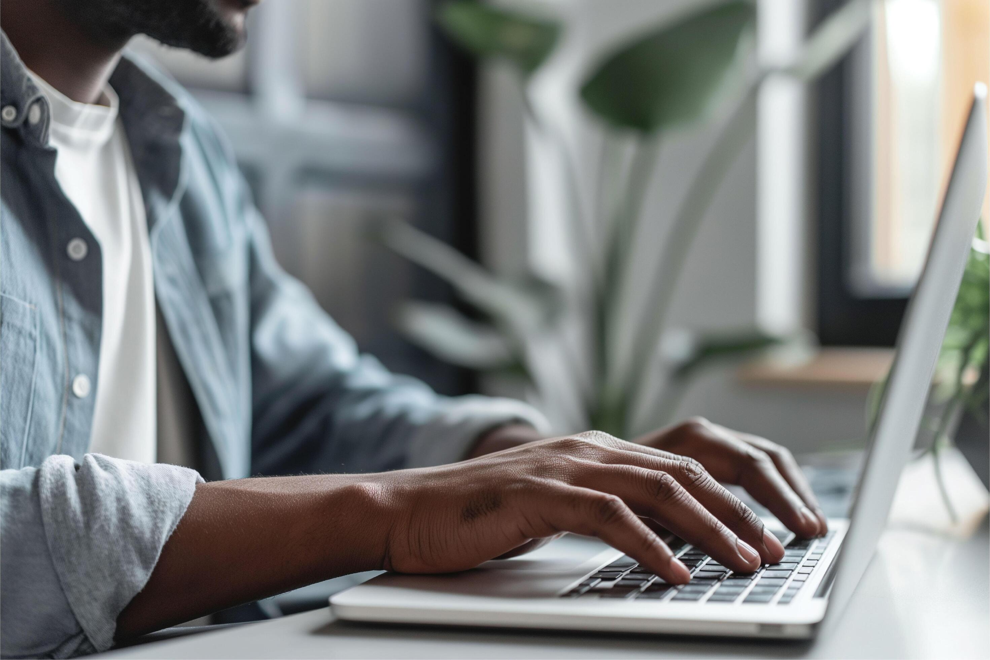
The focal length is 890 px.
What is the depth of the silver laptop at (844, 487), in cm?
44.1
